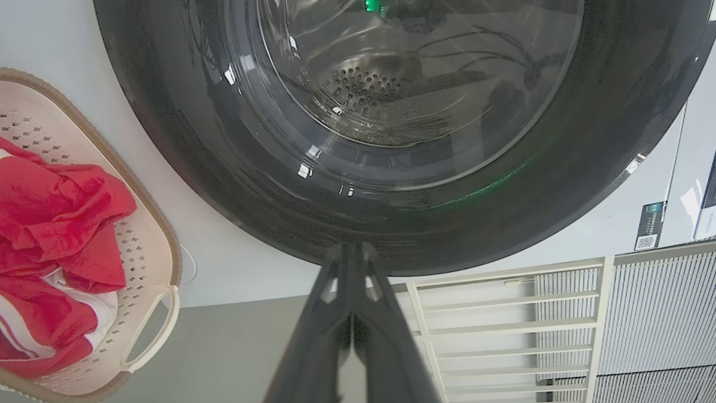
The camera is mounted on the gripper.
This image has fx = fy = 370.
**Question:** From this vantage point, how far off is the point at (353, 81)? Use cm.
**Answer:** Around 37.4 cm

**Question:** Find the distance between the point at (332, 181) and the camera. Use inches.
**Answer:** Around 15.6 in

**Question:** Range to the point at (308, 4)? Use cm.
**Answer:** Around 34.2 cm

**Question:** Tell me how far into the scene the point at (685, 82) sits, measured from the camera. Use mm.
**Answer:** Around 277 mm

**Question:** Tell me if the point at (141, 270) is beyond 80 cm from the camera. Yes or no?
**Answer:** No

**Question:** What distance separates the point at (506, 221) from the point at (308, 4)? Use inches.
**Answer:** Around 11.0 in

